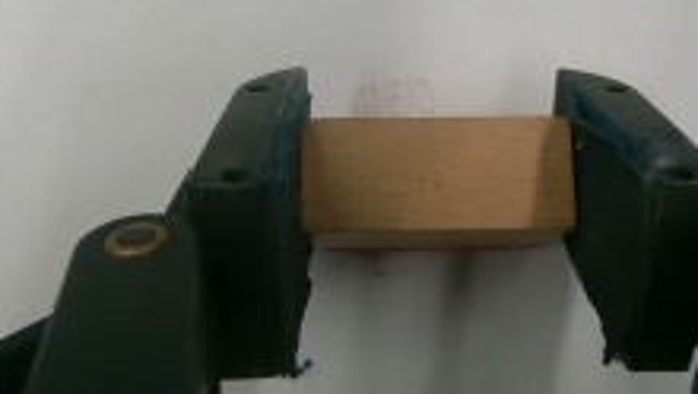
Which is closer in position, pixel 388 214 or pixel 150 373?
pixel 150 373

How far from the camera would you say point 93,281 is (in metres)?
0.070

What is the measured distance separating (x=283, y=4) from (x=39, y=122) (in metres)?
0.045

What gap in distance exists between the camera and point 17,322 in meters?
0.112

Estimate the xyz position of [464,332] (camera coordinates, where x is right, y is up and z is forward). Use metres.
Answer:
(0.018, -0.021, 0.107)

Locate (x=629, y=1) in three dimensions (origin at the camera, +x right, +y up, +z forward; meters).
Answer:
(0.049, 0.034, 0.115)

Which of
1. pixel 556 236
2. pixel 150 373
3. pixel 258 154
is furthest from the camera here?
pixel 556 236

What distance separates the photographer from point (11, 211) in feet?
0.380

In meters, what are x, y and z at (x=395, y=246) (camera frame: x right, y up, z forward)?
(0.007, -0.008, 0.108)

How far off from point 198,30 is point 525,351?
0.248 feet

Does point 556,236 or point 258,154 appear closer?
point 258,154

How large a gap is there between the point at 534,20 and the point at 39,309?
9.4 cm

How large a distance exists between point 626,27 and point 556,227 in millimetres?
44

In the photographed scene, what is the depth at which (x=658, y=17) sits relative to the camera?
114 millimetres

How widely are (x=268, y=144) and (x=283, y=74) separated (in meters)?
0.021

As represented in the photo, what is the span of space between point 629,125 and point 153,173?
74 millimetres

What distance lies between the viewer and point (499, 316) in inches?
4.23

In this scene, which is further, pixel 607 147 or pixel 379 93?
pixel 379 93

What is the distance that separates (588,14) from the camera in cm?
11.5

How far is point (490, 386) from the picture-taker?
4.16 inches

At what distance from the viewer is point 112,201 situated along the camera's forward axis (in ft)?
0.377

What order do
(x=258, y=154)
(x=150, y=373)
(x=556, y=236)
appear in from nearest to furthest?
(x=150, y=373)
(x=258, y=154)
(x=556, y=236)

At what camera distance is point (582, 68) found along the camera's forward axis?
0.113 metres
